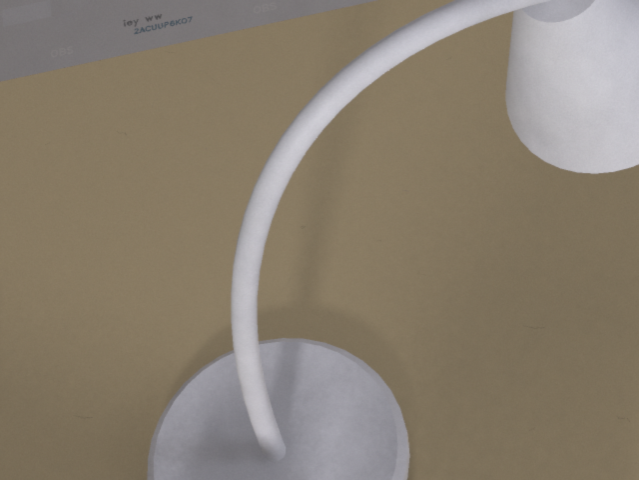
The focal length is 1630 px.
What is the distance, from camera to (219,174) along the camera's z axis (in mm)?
1051

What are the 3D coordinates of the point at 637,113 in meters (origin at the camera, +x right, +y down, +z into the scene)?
(0.148, -0.059, 0.759)

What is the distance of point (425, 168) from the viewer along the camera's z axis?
1.026m

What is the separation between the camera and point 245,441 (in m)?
0.926

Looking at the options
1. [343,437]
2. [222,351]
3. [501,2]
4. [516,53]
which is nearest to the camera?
[501,2]

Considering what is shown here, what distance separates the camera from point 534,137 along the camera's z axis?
0.792 m

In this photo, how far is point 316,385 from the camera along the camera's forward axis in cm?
93.7

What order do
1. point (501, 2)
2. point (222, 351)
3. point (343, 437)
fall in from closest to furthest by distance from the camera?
1. point (501, 2)
2. point (343, 437)
3. point (222, 351)

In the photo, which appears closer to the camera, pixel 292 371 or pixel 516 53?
pixel 516 53

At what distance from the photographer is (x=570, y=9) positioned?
72.0 cm

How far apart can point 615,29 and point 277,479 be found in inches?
12.98

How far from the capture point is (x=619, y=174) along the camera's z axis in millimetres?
999

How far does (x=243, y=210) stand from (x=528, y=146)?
0.277m

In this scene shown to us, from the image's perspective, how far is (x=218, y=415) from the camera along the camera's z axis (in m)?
0.938

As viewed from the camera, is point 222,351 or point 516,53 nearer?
point 516,53

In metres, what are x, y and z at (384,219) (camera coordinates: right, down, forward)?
(0.041, -0.013, 1.011)

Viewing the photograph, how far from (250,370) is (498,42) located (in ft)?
1.128

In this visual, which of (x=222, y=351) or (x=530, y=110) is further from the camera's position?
(x=222, y=351)

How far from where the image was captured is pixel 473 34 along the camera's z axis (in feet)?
3.530

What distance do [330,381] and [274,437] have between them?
0.060 metres

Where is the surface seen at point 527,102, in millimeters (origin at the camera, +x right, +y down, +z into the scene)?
(99, -65, 777)

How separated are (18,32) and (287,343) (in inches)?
59.88

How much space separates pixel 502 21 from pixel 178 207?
0.811 feet
